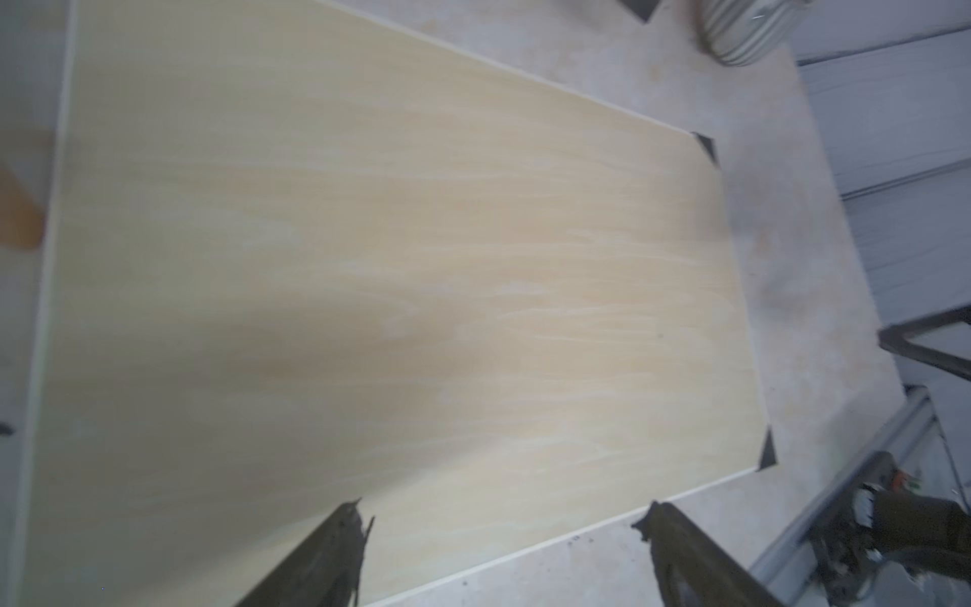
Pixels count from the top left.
**Question:** Can you see if the board at x=392, y=279 is left of the fingertips? True or false?
**Answer:** true

**Question:** Would the board at x=392, y=279 remain out ahead of the end effector after it moves 5 cm forward? True or false?
**Answer:** true

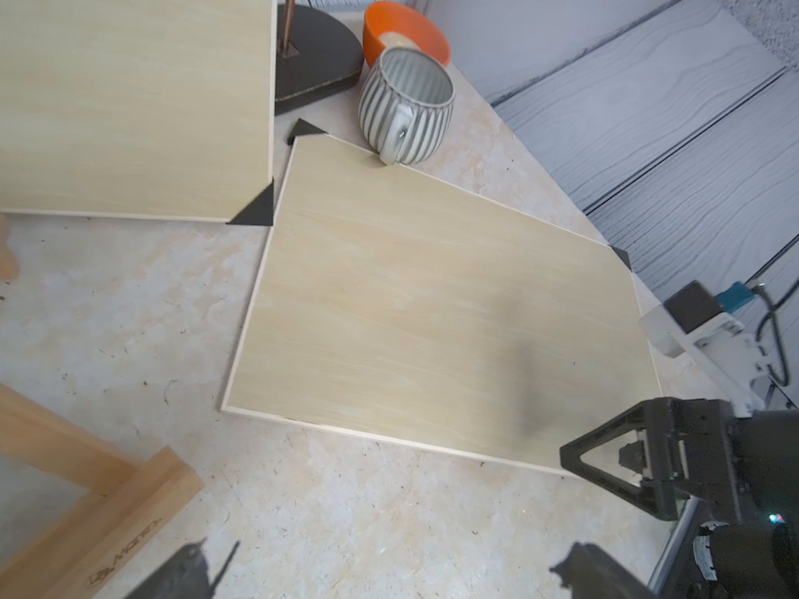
**Question:** Can you see if the board at x=443, y=321 is left of the fingertips? True or false?
**Answer:** false

**Question:** Would the board at x=443, y=321 remain out ahead of the end effector after it moves 40 cm forward? True or false?
**Answer:** false

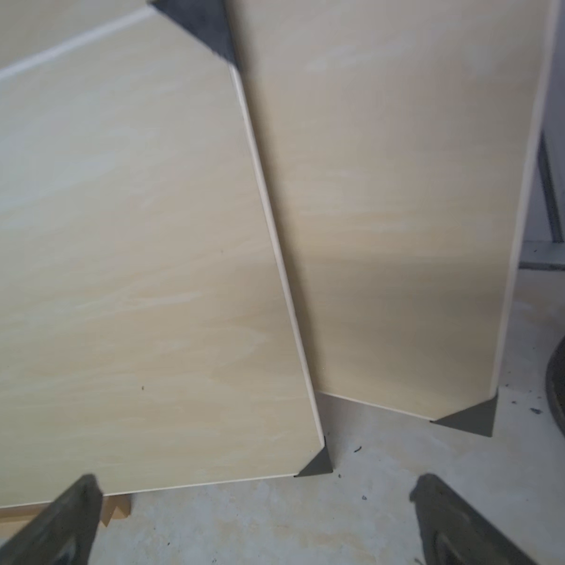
**Question:** Can you see if the black corner cap at x=474, y=420 is left of the fingertips? True or false?
**Answer:** false

**Question:** Would the black corner cap at x=474, y=420 remain out ahead of the end effector after it moves 10 cm forward? True or false?
**Answer:** false

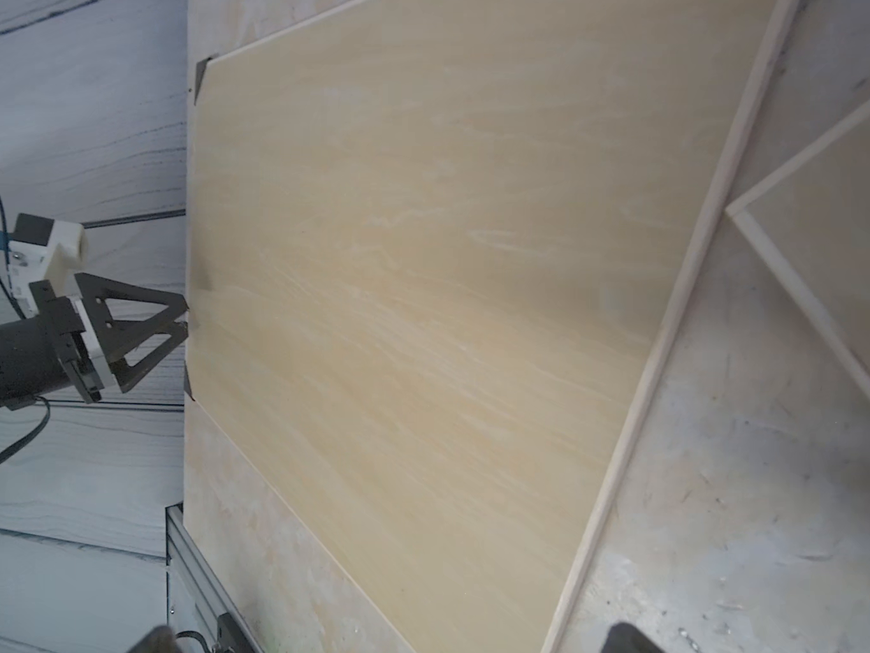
**Question:** Can you see if the board at x=463, y=156 is left of the fingertips? True or false?
**Answer:** false

**Question:** Would the board at x=463, y=156 remain out ahead of the end effector after it moves 20 cm forward? True or false?
**Answer:** false

